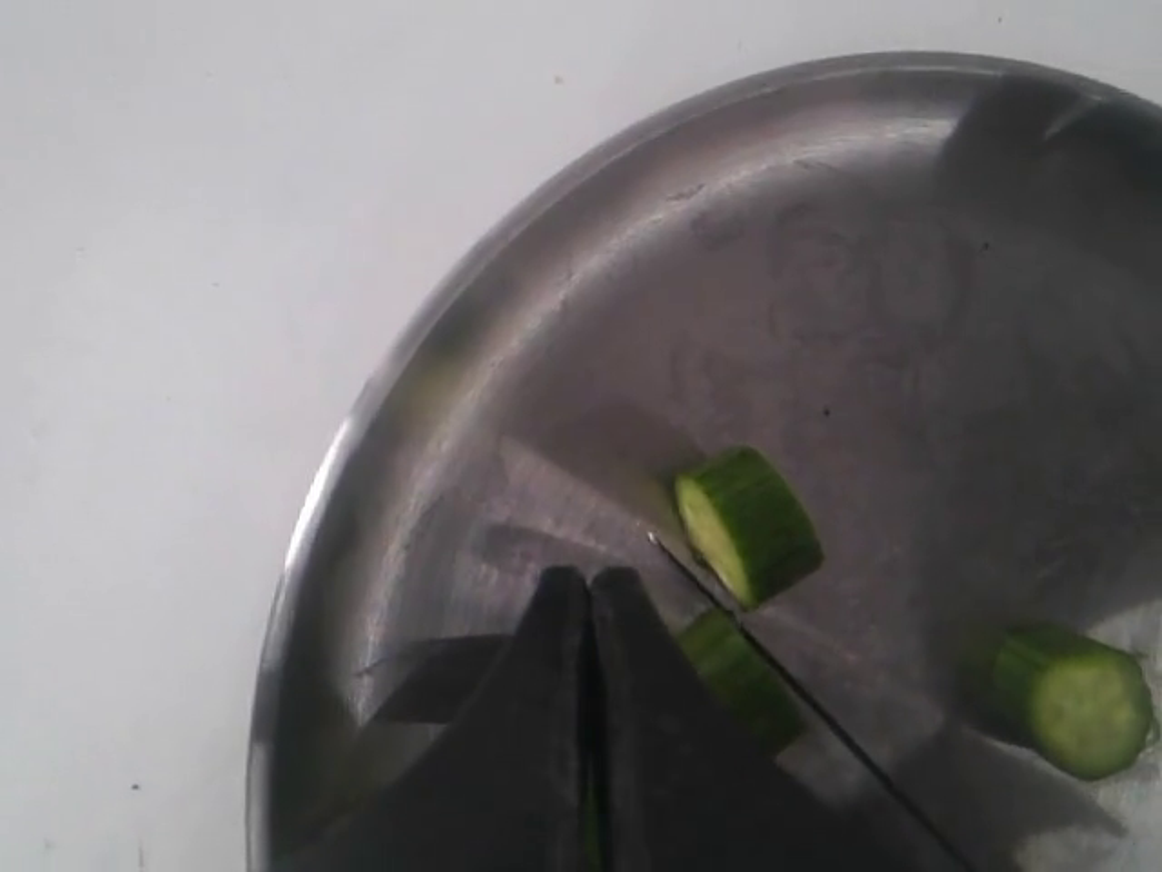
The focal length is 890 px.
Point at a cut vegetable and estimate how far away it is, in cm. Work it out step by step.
Location: (748, 525)
Endpoints: (707, 462), (785, 587)
Apparent size = sqrt((785 - 707)^2 + (587 - 462)^2) = 147 px
Physical size: about 2.7 cm
Depth = focal length * physical size / apparent size = 890 * 2.7 / 147 = 16.3 cm
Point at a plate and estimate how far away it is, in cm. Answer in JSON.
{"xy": [877, 271], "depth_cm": 19.5}
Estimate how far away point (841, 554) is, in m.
0.186
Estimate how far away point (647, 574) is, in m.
0.177
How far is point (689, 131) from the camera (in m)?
0.188
